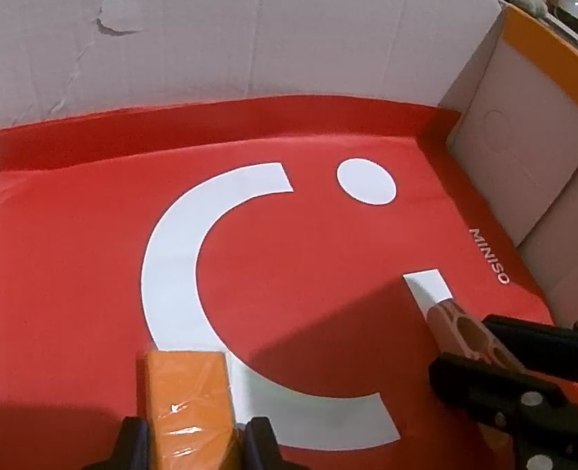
How far back from the lens is the spot at pixel 359,294 in cm? Number only. Answer: 16.6
Find how much deeper the spot at pixel 165,150 is than the spot at pixel 359,362 in this image. (in cm) Number only. Answer: 4.8
the spot at pixel 364,69 further than 50 centimetres from cam Answer: No.
what is distance of the spot at pixel 152,340 to the camera
(in cm) Number only. Answer: 13.2
how far is the spot at pixel 359,362 from the spot at pixel 165,150 in real life
(in cm) Number only. Answer: 12.9
